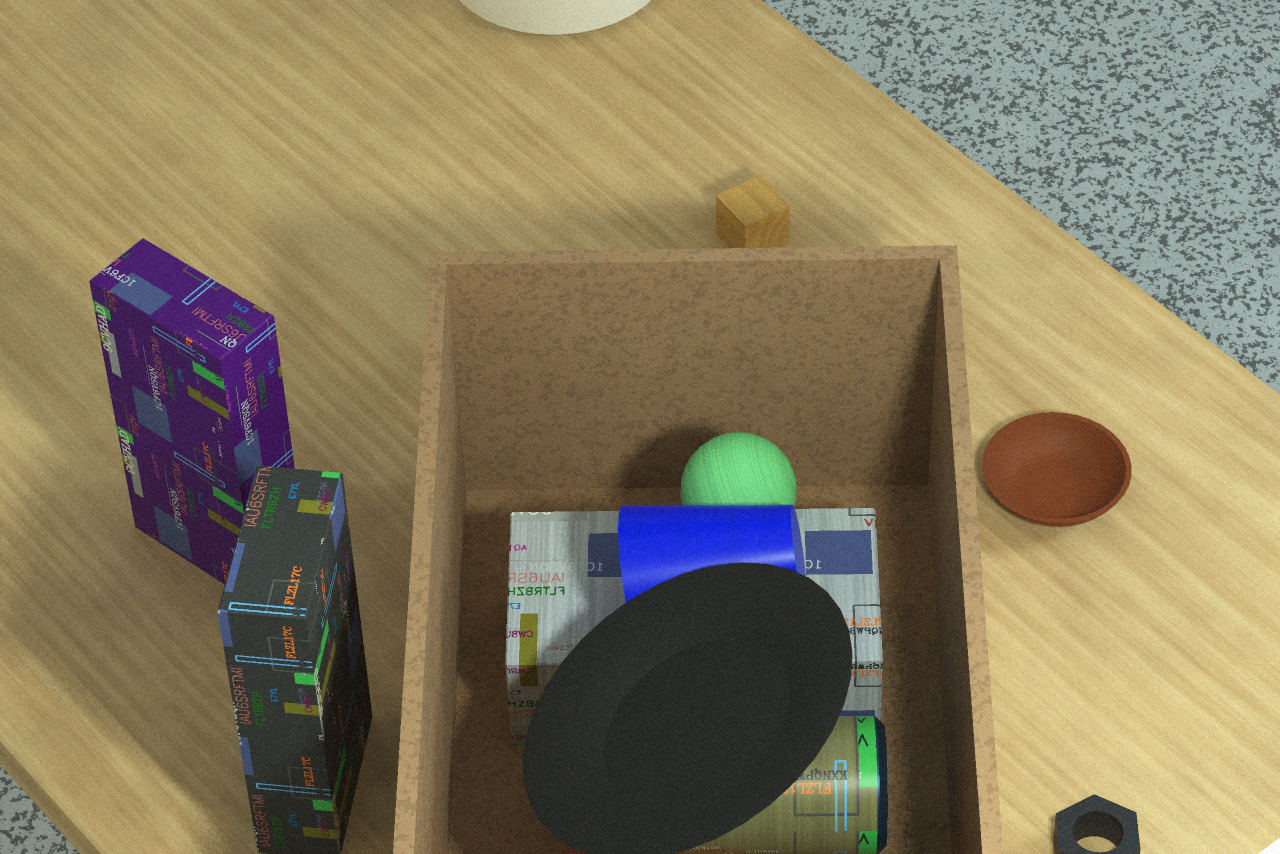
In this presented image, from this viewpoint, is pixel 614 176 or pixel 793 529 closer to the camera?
pixel 793 529

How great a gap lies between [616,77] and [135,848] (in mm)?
597

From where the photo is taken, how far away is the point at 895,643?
6.130 ft

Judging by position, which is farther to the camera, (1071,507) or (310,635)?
(1071,507)

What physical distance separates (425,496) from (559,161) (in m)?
0.44

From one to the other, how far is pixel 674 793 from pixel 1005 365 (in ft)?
1.44

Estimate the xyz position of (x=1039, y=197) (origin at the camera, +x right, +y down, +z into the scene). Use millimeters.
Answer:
(323, -186, 2997)

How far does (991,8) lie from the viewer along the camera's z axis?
3.15 metres

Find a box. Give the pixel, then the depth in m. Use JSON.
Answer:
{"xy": [296, 660], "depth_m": 1.677}

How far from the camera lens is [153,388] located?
5.992ft

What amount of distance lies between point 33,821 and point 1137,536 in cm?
98.7

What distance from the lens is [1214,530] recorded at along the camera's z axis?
191.8cm

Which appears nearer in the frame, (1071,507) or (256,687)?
(256,687)

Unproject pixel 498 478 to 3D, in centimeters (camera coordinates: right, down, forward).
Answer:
(-7.4, 2.7, 193.8)

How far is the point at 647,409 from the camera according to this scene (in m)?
1.90

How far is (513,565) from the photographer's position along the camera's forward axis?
1819 mm

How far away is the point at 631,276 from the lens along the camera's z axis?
71.96 inches

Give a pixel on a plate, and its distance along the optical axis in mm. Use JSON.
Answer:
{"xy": [687, 710], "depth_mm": 1687}

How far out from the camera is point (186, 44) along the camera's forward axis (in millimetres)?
2194
